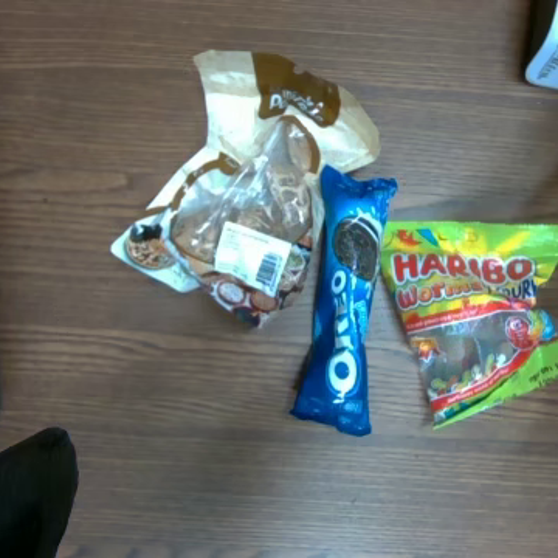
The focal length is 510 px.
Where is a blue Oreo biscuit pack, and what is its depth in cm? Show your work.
Location: (334, 402)
Endpoints: (330, 425), (360, 182)
Apparent span = √((360 - 330)² + (425 - 182)²) = 245 px
Actual span ≈ 18.1 cm
Distance from the camera = focal length × actual span / apparent span = 510 × 18.1 / 245 = 37.7 cm
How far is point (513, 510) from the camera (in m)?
0.400
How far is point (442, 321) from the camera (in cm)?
38.3
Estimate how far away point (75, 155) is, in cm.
39.9
